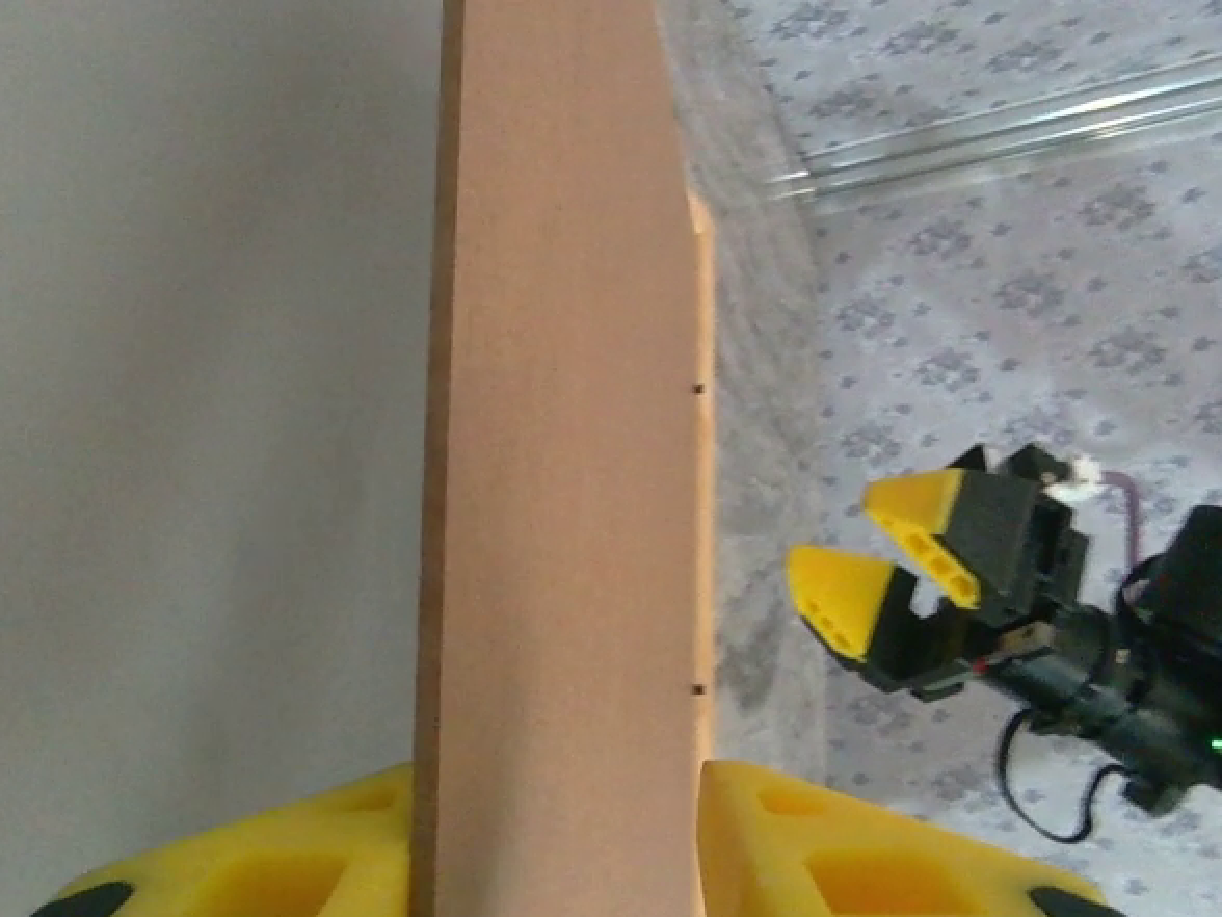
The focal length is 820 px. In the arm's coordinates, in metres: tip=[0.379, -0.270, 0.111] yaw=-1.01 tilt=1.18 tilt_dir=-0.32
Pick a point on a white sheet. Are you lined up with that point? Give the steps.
White sheet: pixel (163, 414)
Spot straight below the gripper: (498, 799)
Offset right in the picture ≈ 0.006 m, after correcting for the viewing angle (in raw pixels, the point is left of the landing spot)
Offset up in the picture ≈ 0.061 m
Picture right, in the arm's axes = (cos(yaw), sin(yaw)) = (cos(-1.01), sin(-1.01)) = (0.532, -0.847)
Picture up, in the arm's axes = (-sin(yaw), cos(yaw)) = (0.847, 0.532)
Move = offset right × picture right + offset up × picture up = 0.006 × (0.532, -0.847) + 0.061 × (0.847, 0.532) = (0.055, 0.027) m
Goal = tip + move = (0.379, -0.270) + (0.055, 0.027) = (0.434, -0.243) m
Distance to move = √(0.055² + 0.027²) = 0.061 m
Lined up (within 0.02 m)? 0.061 ≥ 0.02, so no
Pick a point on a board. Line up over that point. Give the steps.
Board: pixel (558, 520)
Spot straight below the gripper: (498, 799)
Offset right in the picture ≈ 0.025 m
Offset up in the picture ≈ 0.038 m
Picture right, in the arm's axes = (cos(yaw), sin(yaw)) = (cos(-1.01), sin(-1.01)) = (0.532, -0.847)
Picture up, in the arm's axes = (-sin(yaw), cos(yaw)) = (0.847, 0.532)
Move = offset right × picture right + offset up × picture up = 0.025 × (0.532, -0.847) + 0.038 × (0.847, 0.532) = (0.045, -0.001) m
Goal = tip + move = (0.379, -0.270) + (0.045, -0.001) = (0.424, -0.271) m
Distance to move = √(0.045² + (-0.001)²) = 0.045 m
Lined up already (within 0.02 m)? 0.045 ≥ 0.02, so no
